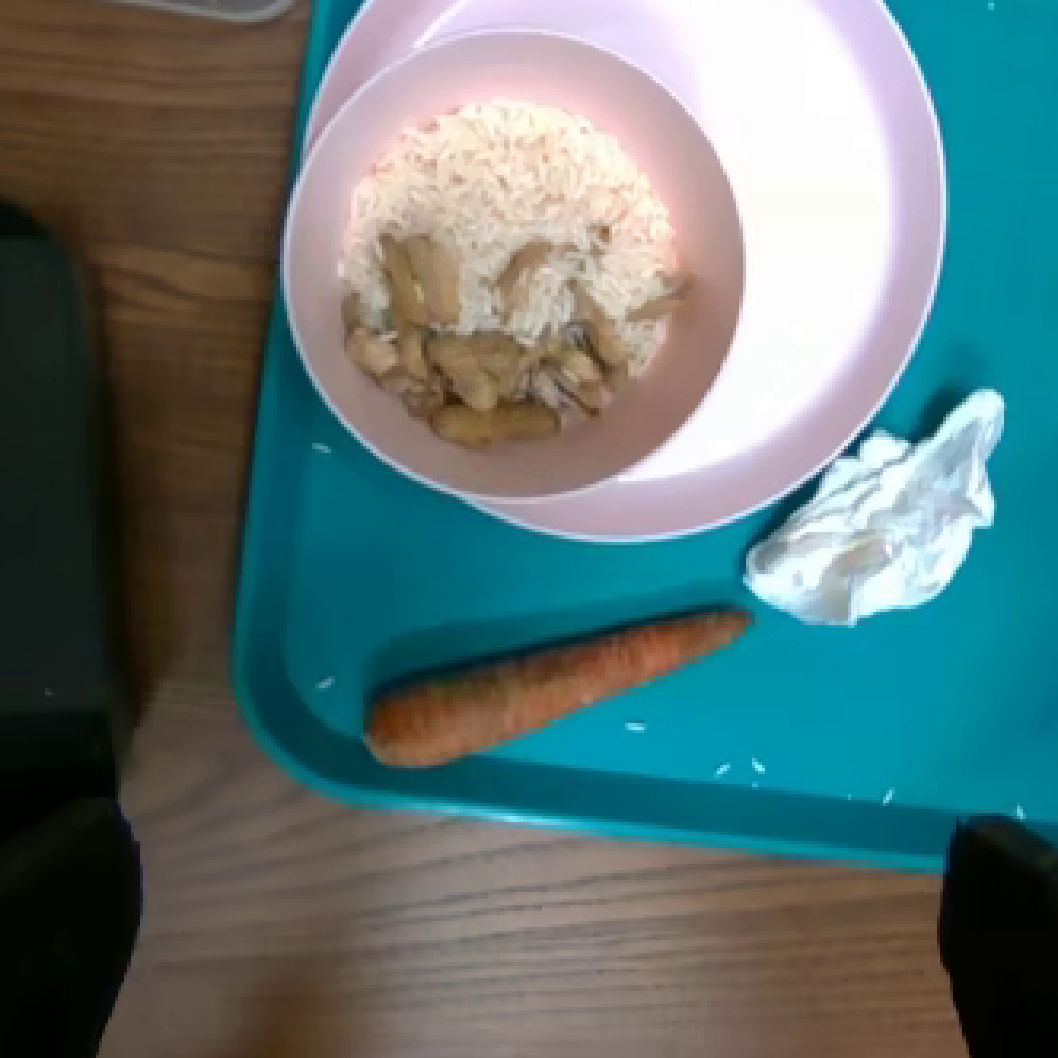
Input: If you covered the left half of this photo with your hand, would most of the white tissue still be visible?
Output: yes
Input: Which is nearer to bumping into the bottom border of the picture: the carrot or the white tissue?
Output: the carrot
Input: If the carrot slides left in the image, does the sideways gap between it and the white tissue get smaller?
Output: no
